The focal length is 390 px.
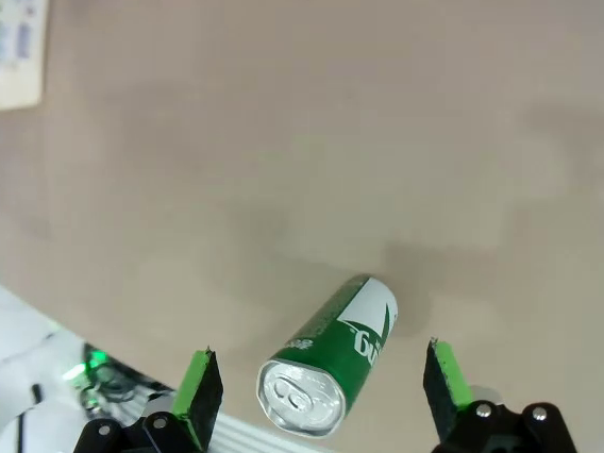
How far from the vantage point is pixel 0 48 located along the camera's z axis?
338mm

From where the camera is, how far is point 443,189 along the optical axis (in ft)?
0.860

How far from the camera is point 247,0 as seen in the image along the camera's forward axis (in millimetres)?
288

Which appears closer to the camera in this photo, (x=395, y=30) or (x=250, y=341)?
(x=395, y=30)

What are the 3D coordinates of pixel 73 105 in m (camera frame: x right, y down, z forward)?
(-0.279, -0.149, 0.405)

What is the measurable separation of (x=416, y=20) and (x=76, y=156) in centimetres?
40.5

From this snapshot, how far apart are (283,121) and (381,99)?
0.080 meters

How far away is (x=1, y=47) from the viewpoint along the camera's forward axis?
339 millimetres

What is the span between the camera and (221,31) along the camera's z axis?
30.4 cm

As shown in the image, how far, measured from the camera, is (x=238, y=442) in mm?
605

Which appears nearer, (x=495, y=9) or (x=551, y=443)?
(x=551, y=443)

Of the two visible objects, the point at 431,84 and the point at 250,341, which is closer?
the point at 431,84

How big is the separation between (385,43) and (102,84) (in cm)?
30.9

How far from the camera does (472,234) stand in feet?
0.853

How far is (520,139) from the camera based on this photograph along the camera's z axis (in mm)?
232

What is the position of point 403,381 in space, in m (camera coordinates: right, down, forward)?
(0.086, 0.131, 0.306)

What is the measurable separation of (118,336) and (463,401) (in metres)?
0.464

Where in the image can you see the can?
(331,357)
